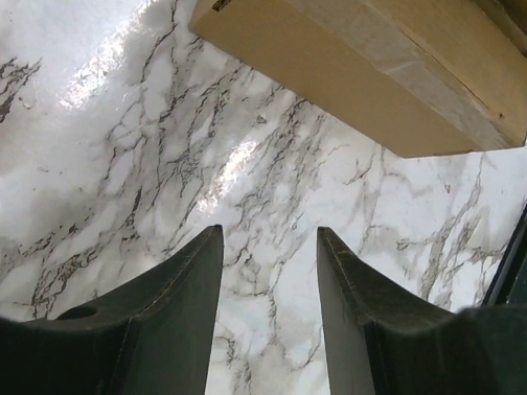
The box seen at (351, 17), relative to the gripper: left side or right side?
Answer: right
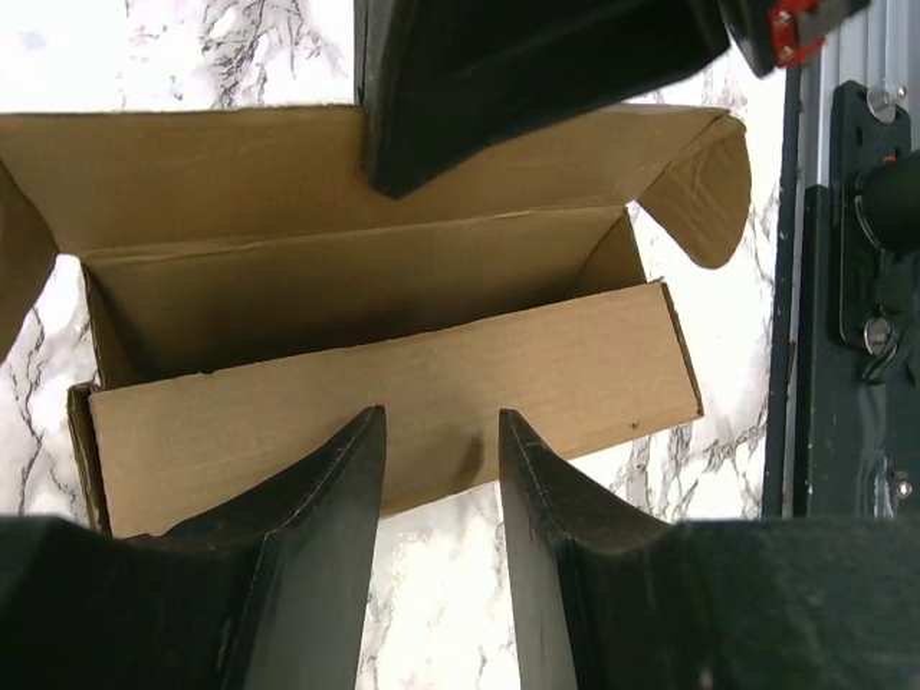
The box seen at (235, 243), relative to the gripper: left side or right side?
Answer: left
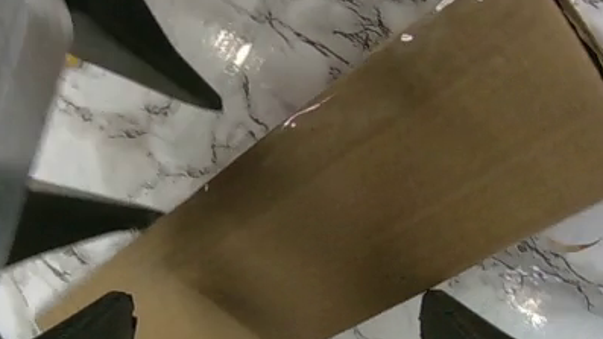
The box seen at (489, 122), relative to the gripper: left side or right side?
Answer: right
